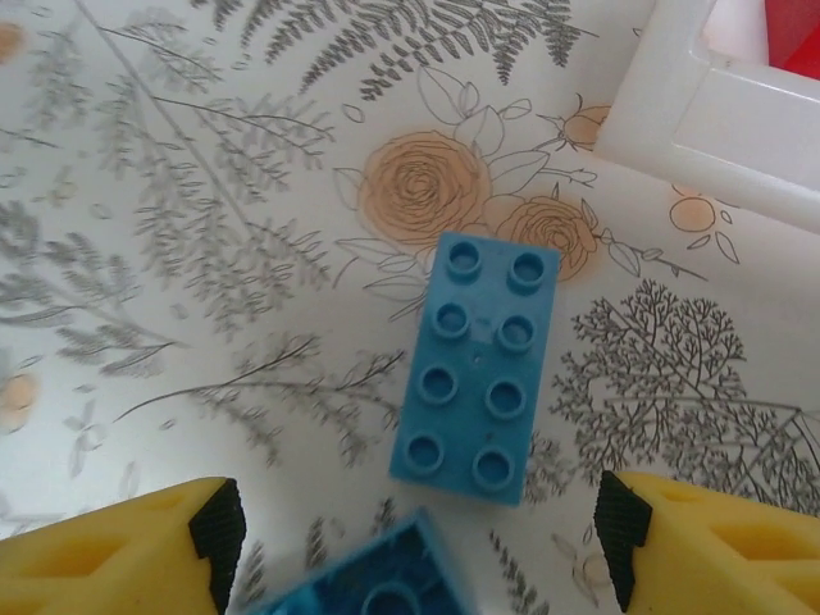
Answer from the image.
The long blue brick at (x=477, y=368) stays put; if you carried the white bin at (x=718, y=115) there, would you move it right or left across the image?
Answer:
left
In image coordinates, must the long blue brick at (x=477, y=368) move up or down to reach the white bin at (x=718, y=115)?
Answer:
up
